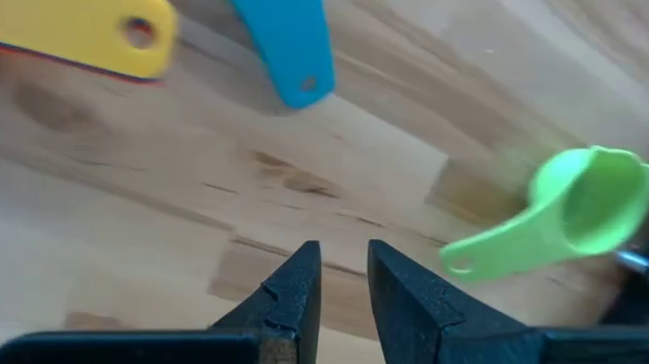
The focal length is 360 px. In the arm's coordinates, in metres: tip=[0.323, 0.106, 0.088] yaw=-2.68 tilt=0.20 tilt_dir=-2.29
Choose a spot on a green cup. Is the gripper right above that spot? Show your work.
Green cup: at (593, 188)
Where the gripper would land: (302, 178)
Offset right in the image: about 0.181 m
Offset up in the image: about -0.009 m
Image right, in the arm's axes = (cos(yaw), sin(yaw)) = (cos(-2.68), sin(-2.68)) = (-0.895, -0.445)
Image up, in the arm's axes = (-sin(yaw), cos(yaw)) = (0.445, -0.895)
Move = offset right * image right + offset up * image up = 0.181 * (-0.895, -0.445) + (-0.009) * (0.445, -0.895) = (-0.166, -0.072) m
Target = tip + move = (0.323, 0.106) + (-0.166, -0.072) = (0.157, 0.034) m
Length of the move = sqrt((-0.166)^2 + (-0.072)^2) = 0.181 m
Lined up (within 0.02 m)? 0.181 >= 0.02, so no
